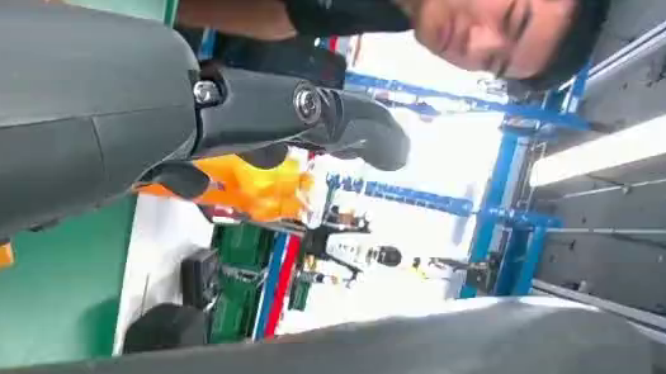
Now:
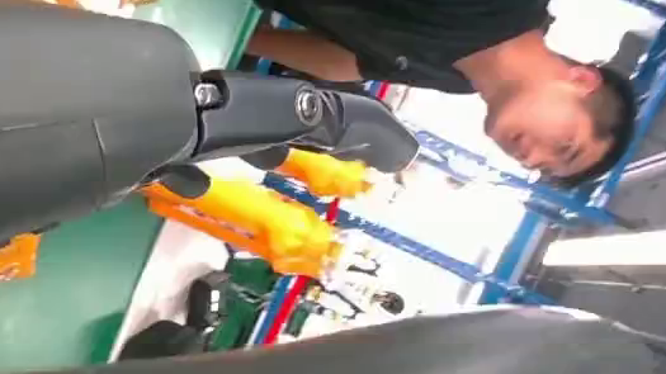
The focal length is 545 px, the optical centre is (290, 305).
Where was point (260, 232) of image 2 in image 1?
[229, 178]
